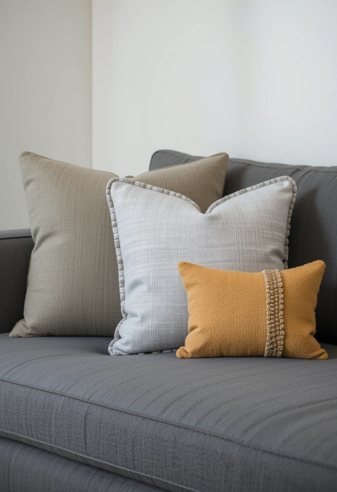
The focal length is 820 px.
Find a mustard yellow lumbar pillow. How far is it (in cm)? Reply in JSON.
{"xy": [252, 312], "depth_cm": 190.5}
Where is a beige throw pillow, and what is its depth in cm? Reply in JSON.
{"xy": [88, 240], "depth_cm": 226.3}
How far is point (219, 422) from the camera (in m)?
1.60
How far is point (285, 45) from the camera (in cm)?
271.9
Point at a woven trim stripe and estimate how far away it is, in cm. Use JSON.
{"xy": [274, 313], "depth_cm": 191.0}
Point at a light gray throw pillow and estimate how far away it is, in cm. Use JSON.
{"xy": [191, 241], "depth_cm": 206.9}
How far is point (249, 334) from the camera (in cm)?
190.0
